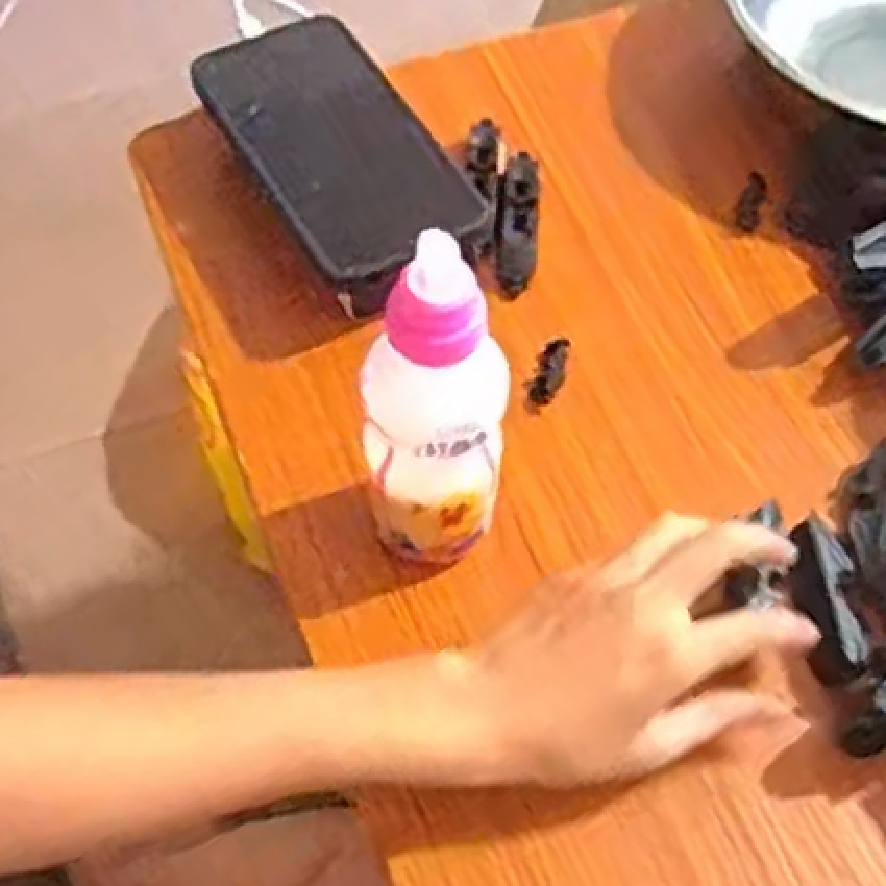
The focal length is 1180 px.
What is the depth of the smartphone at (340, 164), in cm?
54.5
